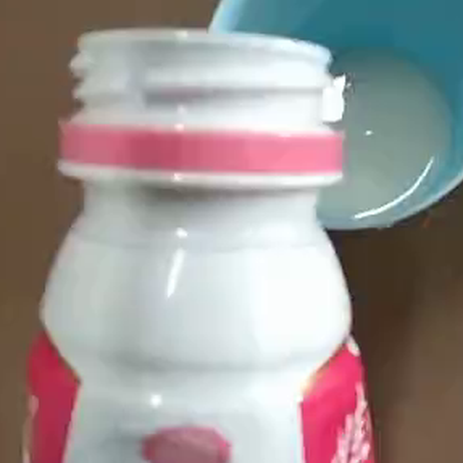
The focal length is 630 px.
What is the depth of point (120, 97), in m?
0.078
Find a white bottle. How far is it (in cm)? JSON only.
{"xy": [200, 400], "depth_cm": 7.6}
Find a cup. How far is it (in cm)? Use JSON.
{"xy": [400, 78], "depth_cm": 21.3}
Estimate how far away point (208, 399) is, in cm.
7.6
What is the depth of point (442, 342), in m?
0.228
